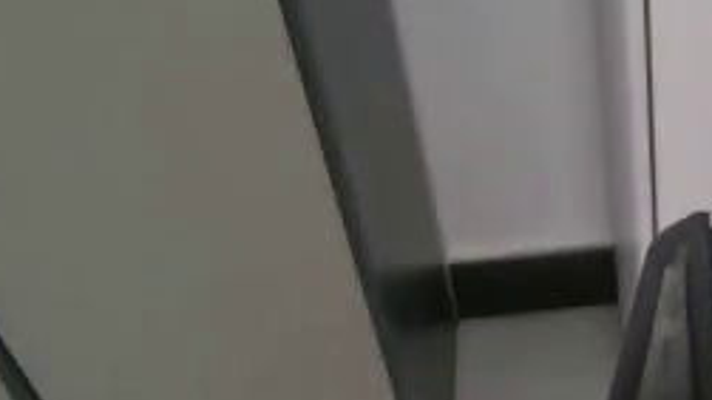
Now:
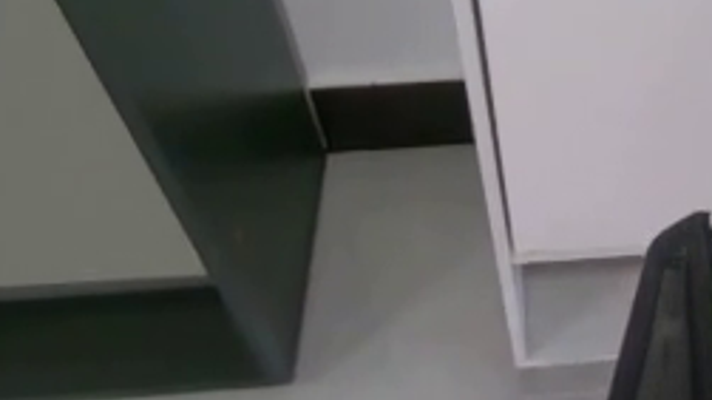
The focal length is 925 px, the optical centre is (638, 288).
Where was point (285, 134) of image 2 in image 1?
[428, 303]
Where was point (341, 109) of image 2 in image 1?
[476, 280]
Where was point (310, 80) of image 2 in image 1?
[449, 255]
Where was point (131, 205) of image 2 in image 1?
[347, 345]
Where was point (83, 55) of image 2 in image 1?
[337, 214]
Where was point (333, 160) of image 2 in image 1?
[465, 327]
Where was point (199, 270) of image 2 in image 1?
out of view
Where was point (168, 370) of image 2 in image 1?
out of view
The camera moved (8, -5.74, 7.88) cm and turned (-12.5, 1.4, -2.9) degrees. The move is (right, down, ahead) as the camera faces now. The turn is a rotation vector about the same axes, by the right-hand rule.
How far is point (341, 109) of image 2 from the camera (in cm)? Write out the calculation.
In image 1: (476, 280)
Lens distortion: small
Without the rotation = (476, 280) rotated by (12.5, -1.4, 2.9) degrees = (454, 65)
Parallax in x = 454 - 341 = 113 px
Pixels from centre = 454 - 638 = -184 px
Depth = (focal length * move right - pixels from centre * move ahead) / parallax = (925 * 8 - (-184) * 7.88) / 113 = (7400 - (-1449.92)) / 113 = 8849.92 / 113 = 78.3 cm
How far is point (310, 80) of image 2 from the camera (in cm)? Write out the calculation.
In image 1: (449, 255)
Lens distortion: small
Without the rotation = (449, 255) rotated by (12.5, -1.4, 2.9) degrees = (426, 37)
Parallax in x = 426 - 310 = 116 px
Pixels from centre = 426 - 638 = -212 px
Depth = (focal length * move right - pixels from centre * move ahead) / parallax = (925 * 8 - (-212) * 7.88) / 116 = (7400 - (-1670.56)) / 116 = 9070.56 / 116 = 78.2 cm
